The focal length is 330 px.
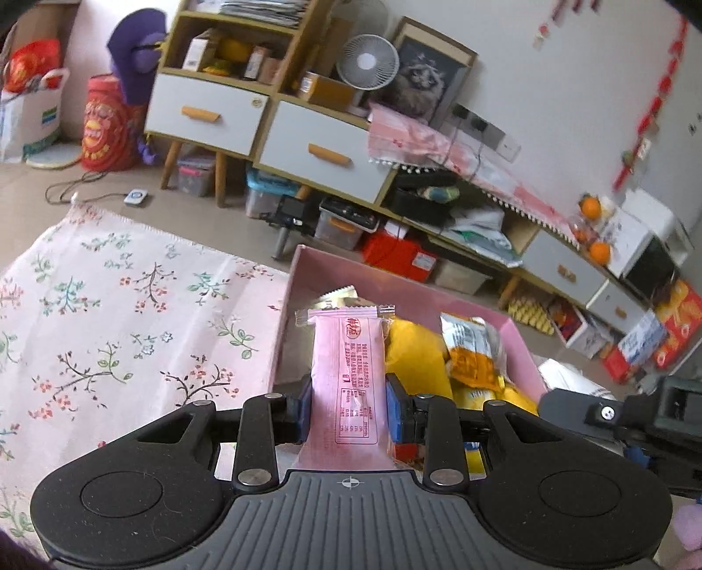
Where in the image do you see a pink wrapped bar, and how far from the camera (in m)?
(346, 376), 0.139 m

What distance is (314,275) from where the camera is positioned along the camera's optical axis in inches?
11.60

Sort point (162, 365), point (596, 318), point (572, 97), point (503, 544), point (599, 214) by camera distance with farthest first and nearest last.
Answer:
point (596, 318) → point (599, 214) → point (572, 97) → point (162, 365) → point (503, 544)

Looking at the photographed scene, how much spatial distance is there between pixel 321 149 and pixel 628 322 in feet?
5.253

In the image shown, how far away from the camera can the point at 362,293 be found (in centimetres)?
31.1

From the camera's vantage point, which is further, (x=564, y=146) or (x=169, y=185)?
(x=564, y=146)

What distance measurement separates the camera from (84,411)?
14.0 centimetres

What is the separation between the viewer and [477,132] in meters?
1.002

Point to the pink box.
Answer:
(303, 280)

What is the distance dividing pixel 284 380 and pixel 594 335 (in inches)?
60.85

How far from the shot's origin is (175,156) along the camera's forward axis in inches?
33.39

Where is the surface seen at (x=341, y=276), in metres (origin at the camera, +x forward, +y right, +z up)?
(0.300, -0.010, 0.024)

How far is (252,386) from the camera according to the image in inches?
8.38

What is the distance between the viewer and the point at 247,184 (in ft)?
3.215

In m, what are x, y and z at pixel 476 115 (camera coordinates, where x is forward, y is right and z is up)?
(0.959, 0.439, 0.663)

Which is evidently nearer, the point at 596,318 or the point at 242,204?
the point at 242,204

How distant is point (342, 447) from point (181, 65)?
1065mm

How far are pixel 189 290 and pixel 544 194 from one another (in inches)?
53.41

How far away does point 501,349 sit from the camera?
0.949 ft
